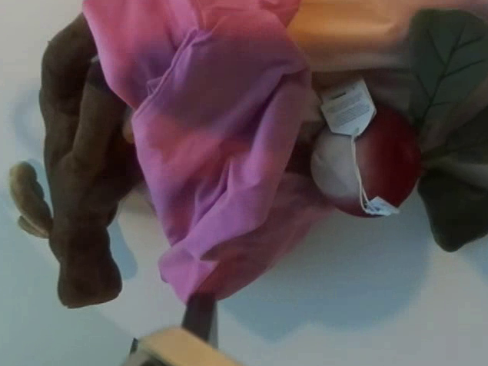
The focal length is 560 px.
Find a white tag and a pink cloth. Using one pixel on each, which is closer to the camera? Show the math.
White tag: at (348, 107), depth ≈ 39.2 cm
Pink cloth: at (204, 67), depth ≈ 31.7 cm
Compare the depths: 31.7 < 39.2
Closer: pink cloth
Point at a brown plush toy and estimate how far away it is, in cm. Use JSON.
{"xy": [88, 151], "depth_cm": 37.6}
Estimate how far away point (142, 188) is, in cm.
44.6
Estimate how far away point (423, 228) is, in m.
0.492
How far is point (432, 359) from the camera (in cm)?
58.9
